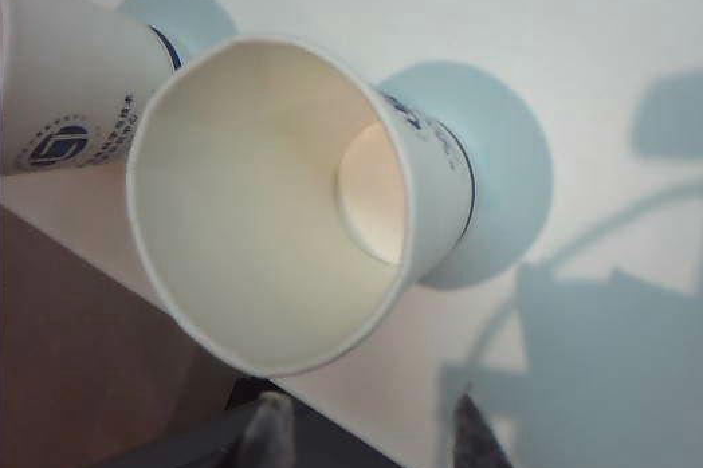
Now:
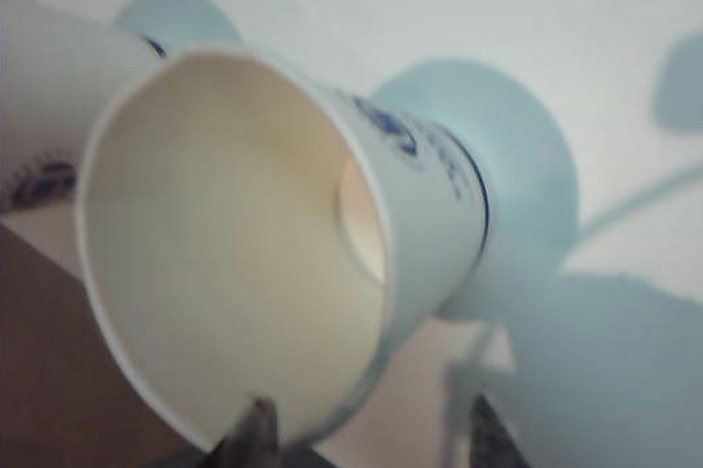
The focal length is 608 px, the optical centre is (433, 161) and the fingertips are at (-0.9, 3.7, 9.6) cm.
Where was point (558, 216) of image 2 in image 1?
[536, 207]
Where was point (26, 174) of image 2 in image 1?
[47, 134]
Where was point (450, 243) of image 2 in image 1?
[446, 227]
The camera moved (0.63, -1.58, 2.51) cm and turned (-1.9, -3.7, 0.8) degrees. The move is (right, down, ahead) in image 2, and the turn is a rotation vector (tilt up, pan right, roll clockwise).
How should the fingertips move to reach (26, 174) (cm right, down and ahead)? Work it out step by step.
In image 1: (47, 134)
Lens distortion: small
Without the rotation = (47, 134) rotated by (1.9, 3.7, -0.8) degrees = (99, 120)
Shift in x = 99 - 26 = 73 px
Pixels from centre = 99 - 433 = -334 px
Depth = (focal length * move right - pixels from centre * move ahead) / shift = (608 * 0.63 - (-334) * 2.51) / 73 = (383.04 - (-838.34)) / 73 = 1221.38 / 73 = 16.7 cm
Right of the camera = (x - centre x) * depth / focal length = (26 - 433) * 16.7 / 608 = -11.2 cm
Down from the camera = (y - centre y) * depth / focal length = (174 - 161) * 16.7 / 608 = 0.4 cm
Offset = (right, down, depth) - fingertips = (-11.2, 0.4, 16.7) - (-0.9, 3.7, 9.6) = (-10.3, -3.3, 7.1) cm
Would closing now pinch that exact spot? no
